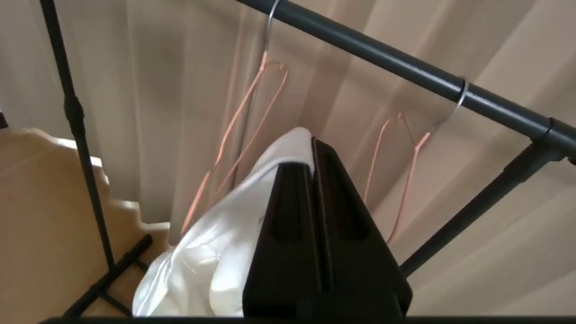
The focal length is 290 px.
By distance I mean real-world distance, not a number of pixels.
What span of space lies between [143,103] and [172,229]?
2.002 ft

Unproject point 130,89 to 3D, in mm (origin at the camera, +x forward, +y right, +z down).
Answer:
(807, -438, -204)

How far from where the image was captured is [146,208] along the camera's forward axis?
1.17 metres

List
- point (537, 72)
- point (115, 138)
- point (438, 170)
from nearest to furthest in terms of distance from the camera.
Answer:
1. point (537, 72)
2. point (438, 170)
3. point (115, 138)

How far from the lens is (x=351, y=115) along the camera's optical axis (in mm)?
603

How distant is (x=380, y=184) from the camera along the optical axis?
0.69 meters

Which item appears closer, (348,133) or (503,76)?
(503,76)

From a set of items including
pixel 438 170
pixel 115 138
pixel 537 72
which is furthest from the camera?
pixel 115 138

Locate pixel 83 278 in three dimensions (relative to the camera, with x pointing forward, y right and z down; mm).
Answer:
(1053, -748, 427)

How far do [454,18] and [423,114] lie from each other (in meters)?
0.17

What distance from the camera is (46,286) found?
3.289ft

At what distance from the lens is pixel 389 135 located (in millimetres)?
597

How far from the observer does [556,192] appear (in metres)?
0.49

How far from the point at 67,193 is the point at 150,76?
86.2 centimetres

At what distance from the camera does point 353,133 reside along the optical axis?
0.63 meters

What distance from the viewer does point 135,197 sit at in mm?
1225

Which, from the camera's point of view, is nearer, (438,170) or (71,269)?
(438,170)

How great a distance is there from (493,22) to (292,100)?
0.37 metres

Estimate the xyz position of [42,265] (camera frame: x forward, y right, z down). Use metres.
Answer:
(1.042, -0.888, 0.374)

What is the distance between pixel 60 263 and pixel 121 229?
22.7cm

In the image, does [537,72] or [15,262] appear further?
[15,262]

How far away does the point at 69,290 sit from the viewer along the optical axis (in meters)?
1.02

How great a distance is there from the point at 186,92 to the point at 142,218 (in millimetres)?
729
